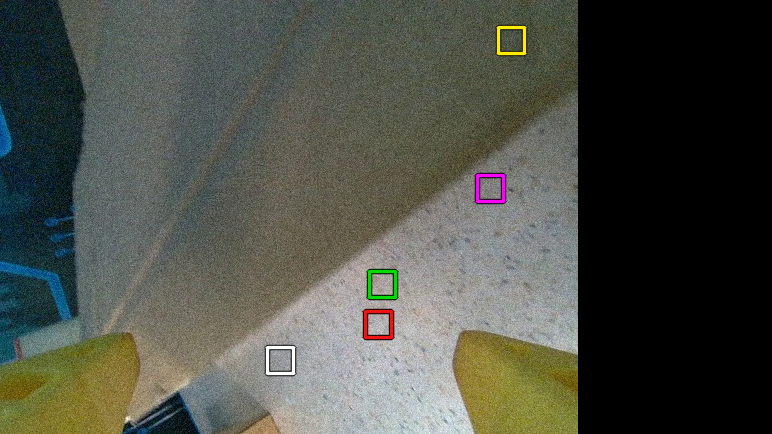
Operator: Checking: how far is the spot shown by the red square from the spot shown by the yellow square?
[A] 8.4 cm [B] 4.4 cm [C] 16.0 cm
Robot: [C]
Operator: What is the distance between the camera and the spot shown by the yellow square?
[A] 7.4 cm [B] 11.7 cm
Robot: [B]
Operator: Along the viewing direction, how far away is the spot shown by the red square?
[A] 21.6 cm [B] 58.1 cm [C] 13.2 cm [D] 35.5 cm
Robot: [A]
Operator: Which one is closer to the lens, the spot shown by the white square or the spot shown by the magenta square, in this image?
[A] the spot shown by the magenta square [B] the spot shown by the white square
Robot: [A]
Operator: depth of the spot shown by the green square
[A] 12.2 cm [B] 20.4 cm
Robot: [B]
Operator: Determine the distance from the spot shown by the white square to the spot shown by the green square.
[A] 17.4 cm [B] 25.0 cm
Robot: [A]
